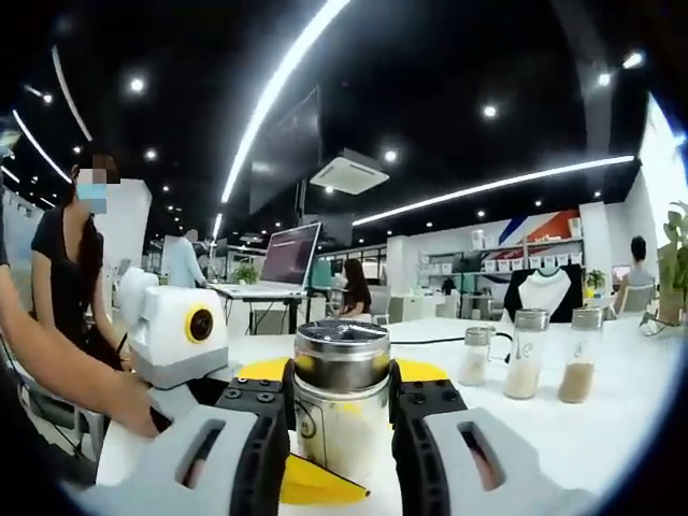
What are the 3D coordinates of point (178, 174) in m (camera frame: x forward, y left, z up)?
(3.410, 3.211, 1.644)

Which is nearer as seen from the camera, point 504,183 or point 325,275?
point 325,275

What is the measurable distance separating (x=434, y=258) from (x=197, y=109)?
564.3cm

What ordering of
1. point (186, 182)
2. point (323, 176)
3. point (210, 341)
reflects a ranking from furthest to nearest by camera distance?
1. point (186, 182)
2. point (323, 176)
3. point (210, 341)

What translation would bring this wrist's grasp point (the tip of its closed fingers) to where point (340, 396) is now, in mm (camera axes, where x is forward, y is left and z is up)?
(-48, 12, 0)

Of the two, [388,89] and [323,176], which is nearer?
[388,89]

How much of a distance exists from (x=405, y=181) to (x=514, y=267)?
2.97 meters

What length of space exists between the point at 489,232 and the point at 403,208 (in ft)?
7.66

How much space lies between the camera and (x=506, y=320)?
88.7 centimetres

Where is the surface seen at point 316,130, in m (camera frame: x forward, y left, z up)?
(0.642, 0.081, 0.407)

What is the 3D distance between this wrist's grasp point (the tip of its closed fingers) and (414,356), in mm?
393

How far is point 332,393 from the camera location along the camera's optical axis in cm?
8.0

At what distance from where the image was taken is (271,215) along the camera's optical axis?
5.28 metres

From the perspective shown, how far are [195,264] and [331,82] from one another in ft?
8.71

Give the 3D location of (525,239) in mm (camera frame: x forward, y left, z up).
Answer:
(3633, -3869, 397)

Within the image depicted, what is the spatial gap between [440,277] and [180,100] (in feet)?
19.85

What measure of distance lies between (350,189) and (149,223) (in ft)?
17.61

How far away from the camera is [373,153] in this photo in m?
3.17

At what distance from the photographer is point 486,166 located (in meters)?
2.98

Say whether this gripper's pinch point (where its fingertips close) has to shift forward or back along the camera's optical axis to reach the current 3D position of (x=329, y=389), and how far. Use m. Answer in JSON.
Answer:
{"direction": "back", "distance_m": 0.047}

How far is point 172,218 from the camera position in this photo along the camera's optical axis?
16.134ft

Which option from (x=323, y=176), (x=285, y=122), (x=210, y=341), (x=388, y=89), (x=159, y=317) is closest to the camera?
(x=159, y=317)

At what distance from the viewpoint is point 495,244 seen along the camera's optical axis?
437.8cm

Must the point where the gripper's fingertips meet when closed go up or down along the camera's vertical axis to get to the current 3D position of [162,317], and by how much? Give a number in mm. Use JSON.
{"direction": "up", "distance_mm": 20}

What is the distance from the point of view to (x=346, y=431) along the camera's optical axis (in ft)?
0.26

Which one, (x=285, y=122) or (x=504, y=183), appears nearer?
(x=285, y=122)

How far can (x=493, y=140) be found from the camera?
2.35 meters
